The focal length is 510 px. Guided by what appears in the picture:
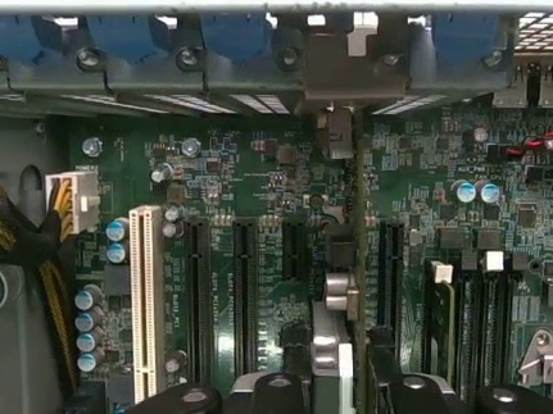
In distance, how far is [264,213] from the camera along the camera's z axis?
0.702 feet

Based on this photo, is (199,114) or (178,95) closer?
(178,95)

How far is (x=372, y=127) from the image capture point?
0.207 meters

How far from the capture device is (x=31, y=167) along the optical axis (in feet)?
0.661

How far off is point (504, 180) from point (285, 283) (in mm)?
102

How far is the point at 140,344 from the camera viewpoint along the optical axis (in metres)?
0.210

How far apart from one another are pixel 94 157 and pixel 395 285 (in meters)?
0.137

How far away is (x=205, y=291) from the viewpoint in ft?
0.710

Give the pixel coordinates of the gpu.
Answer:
[361,256]

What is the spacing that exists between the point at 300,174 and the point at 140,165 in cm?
6.7

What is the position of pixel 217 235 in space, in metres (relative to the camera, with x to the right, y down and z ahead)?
(-0.025, 0.012, 0.217)

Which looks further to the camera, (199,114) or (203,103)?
(199,114)

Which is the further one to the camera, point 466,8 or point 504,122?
point 504,122

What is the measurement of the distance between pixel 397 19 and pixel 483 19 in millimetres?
19

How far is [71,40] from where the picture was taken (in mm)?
102

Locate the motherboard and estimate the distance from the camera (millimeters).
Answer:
(246, 182), 213 millimeters

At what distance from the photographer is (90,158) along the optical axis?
0.216m

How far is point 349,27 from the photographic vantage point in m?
0.095

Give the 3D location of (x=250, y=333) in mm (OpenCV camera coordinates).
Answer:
(-11, 54, 219)
